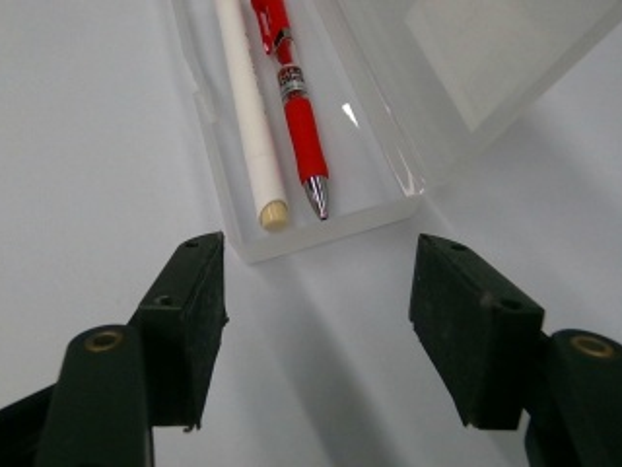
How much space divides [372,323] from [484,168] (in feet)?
0.26

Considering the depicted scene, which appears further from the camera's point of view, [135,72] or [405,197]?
[135,72]

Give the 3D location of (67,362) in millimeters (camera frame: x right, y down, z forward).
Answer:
(-36, 19, 60)

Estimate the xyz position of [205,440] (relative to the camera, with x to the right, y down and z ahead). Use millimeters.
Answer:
(-35, 69, 137)

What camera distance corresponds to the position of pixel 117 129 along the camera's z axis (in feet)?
0.62

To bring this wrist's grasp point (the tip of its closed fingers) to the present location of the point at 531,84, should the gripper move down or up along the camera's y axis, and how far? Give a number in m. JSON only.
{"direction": "up", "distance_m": 0.045}

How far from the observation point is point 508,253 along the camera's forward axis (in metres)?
0.16

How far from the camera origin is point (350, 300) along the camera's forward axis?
15.4 centimetres

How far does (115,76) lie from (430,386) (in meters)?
0.20

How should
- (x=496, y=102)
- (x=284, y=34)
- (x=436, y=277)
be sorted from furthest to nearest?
(x=284, y=34)
(x=496, y=102)
(x=436, y=277)

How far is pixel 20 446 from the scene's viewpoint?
0.06 metres

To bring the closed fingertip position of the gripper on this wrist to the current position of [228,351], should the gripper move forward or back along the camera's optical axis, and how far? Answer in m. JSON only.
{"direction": "forward", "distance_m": 0.036}

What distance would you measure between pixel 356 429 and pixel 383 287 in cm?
4.9

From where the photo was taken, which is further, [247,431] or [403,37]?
[403,37]

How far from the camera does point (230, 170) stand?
0.582 ft

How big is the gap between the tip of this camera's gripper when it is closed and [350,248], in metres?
0.05

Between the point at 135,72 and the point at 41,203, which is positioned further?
the point at 135,72

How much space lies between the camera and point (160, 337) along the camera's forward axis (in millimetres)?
69

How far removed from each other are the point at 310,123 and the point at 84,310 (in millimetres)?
115

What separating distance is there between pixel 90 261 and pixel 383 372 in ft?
0.39

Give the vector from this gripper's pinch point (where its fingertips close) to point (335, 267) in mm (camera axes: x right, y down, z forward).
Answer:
(9, 6, 46)

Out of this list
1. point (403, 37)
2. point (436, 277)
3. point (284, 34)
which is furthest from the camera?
point (284, 34)

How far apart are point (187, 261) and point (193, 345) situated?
0.02 m

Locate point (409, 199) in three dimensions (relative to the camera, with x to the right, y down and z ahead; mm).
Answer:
(38, -13, 168)

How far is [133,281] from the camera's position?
0.523 ft

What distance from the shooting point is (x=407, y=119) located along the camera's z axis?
0.604ft

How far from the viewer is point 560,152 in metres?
0.17
